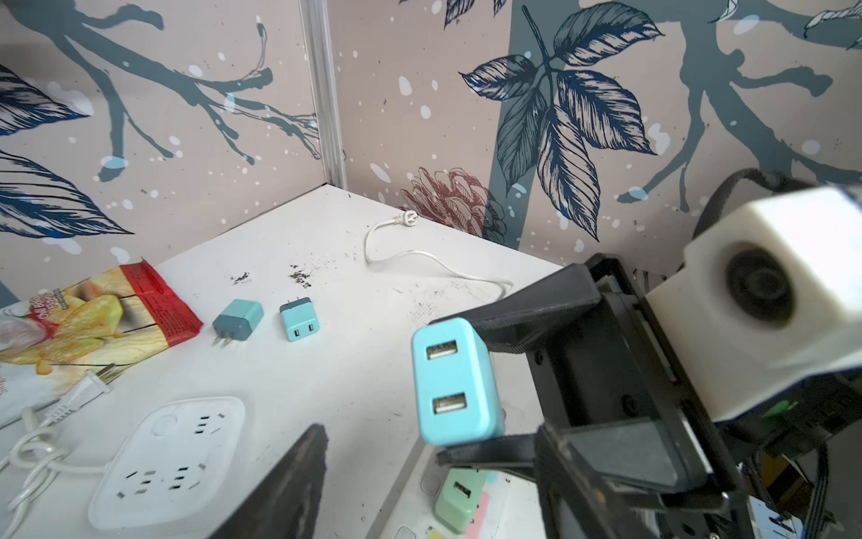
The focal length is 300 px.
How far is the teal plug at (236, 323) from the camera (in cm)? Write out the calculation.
Real size ≈ 4.7 cm
Edge pixels: (223, 310), (249, 336)
Size in pixels = √((249 - 223)² + (336 - 310)²) = 37 px
Distance from the camera = focal length · real size / size in pixels = 300 · 4.7 / 37 = 38.1 cm
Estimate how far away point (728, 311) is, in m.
0.088
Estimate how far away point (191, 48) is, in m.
0.489
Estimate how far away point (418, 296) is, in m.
0.481
